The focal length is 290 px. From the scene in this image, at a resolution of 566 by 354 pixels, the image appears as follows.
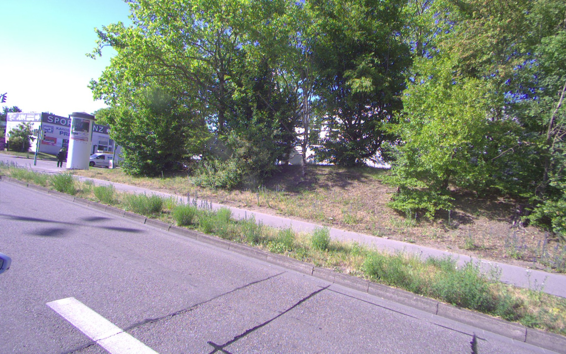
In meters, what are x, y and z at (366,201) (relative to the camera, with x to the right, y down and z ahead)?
(3.22, 0.63, 11.37)

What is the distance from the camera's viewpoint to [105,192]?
929cm

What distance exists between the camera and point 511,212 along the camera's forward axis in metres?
9.44

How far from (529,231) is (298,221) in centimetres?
679

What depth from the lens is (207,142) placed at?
14771 mm

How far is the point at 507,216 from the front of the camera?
9.27 meters

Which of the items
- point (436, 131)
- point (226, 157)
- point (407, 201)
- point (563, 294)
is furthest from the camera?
point (226, 157)

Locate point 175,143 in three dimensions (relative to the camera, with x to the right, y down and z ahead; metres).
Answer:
(-6.35, -2.31, 16.92)

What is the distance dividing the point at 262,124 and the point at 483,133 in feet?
35.2

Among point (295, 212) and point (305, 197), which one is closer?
point (295, 212)

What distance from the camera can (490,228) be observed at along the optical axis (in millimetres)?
8845

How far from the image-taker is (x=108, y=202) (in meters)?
9.32

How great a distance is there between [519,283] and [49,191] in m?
14.5

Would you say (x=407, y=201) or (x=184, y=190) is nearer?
(x=407, y=201)

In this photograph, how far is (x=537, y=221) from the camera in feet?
27.7

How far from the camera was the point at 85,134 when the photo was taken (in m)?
21.0

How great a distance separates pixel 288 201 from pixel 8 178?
43.2 feet

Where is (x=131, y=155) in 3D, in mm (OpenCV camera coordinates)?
(-9075, -1683, 17210)

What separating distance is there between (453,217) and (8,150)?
186 feet

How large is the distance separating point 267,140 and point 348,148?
14.6 ft

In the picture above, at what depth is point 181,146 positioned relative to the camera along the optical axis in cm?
1751

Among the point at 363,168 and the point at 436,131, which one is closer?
the point at 436,131

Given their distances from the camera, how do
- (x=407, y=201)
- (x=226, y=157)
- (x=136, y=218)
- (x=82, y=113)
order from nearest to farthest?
(x=136, y=218) < (x=407, y=201) < (x=226, y=157) < (x=82, y=113)
